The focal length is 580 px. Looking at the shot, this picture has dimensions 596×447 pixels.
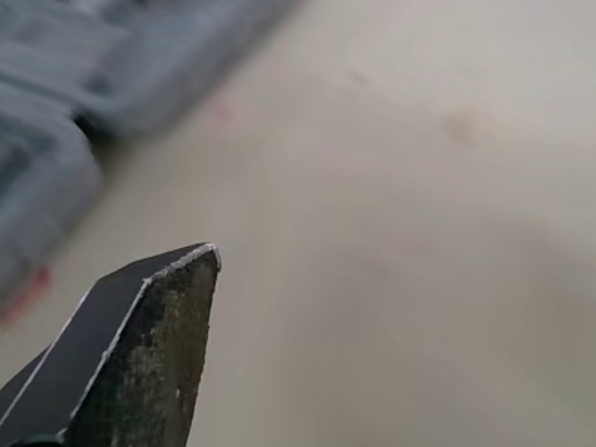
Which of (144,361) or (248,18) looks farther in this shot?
(248,18)

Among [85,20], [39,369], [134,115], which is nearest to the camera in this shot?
[39,369]

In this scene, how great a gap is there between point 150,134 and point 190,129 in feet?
0.048

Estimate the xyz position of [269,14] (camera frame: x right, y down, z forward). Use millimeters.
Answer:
(-11, -81, 226)

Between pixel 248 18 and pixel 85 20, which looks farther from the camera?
pixel 85 20

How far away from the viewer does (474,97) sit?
0.183 meters

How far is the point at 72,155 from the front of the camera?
0.181m

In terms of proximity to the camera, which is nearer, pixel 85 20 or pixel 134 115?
pixel 134 115

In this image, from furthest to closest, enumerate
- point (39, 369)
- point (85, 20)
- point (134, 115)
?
point (85, 20)
point (134, 115)
point (39, 369)

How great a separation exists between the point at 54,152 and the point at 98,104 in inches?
0.91

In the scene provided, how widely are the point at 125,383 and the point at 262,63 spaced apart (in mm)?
174

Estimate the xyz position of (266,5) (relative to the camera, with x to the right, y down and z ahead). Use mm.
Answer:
(-12, -83, 223)

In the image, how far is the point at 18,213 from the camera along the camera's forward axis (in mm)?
171

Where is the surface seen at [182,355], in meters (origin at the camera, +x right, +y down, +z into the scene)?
(-0.016, 0.018, 0.082)

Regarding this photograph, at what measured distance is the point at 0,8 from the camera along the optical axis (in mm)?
284

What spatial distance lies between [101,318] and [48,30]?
0.229m

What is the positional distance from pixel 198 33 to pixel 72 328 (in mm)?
163

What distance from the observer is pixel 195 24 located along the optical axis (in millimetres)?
240

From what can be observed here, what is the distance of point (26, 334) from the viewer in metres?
0.166

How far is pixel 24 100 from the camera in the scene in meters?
0.211

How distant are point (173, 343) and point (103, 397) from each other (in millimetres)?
18

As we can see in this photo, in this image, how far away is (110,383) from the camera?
6.2 centimetres

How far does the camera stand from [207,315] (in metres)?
0.096
